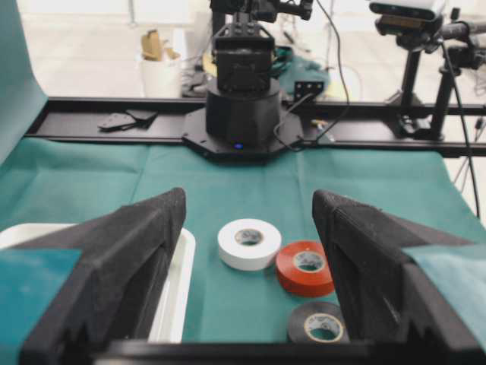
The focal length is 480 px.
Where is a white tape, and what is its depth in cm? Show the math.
Location: (250, 242)
Edge pixels: (219, 244), (280, 244)
Size in the image = 280 - 219 = 61 px
Real size ≈ 7.3 cm
Distance = focal length × real size / size in the image = 480 × 7.3 / 61 = 57.4 cm
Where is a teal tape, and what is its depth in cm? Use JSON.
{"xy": [33, 274], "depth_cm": 9.2}
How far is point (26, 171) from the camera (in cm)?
74.4
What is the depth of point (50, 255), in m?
0.10
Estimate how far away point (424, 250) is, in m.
0.10
